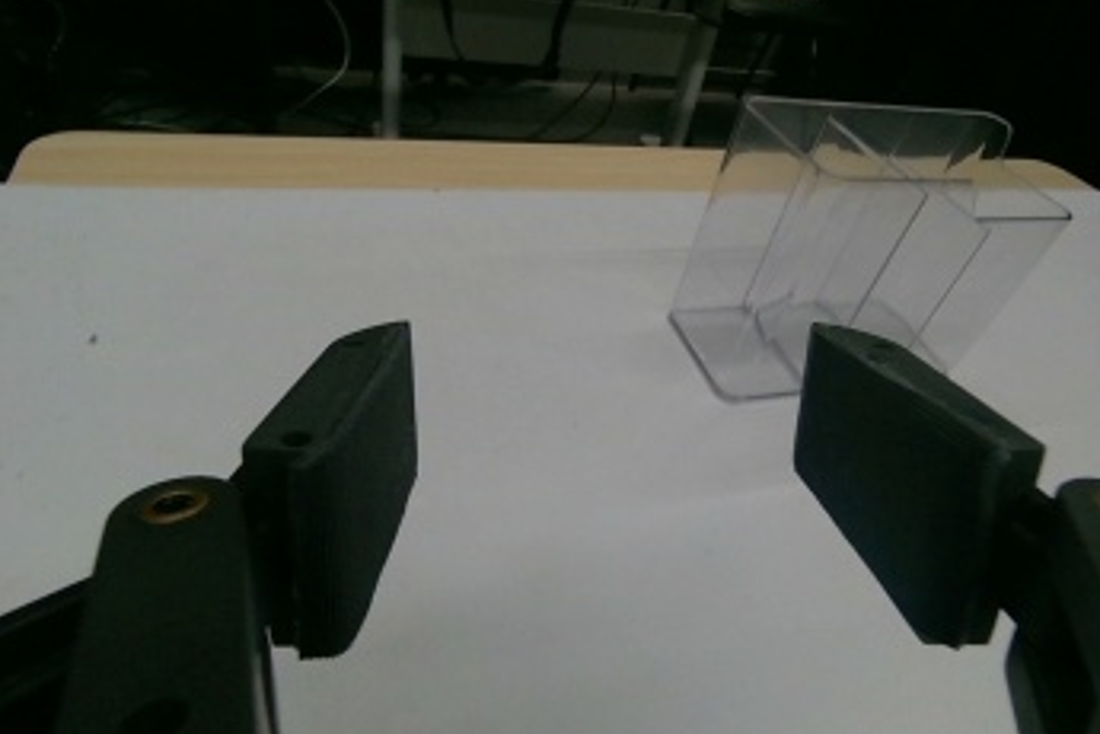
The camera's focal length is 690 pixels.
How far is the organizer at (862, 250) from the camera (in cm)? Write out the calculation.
True span: about 13.6 cm
Edge pixels: (694, 245), (1034, 267)
Apparent span = sqrt((1034 - 694)^2 + (267 - 245)^2) = 341 px
Depth = focal length * true span / apparent span = 690 * 13.6 / 341 = 27.5 cm
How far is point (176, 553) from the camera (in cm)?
6.2
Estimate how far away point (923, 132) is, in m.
0.286
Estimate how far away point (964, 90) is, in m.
1.273
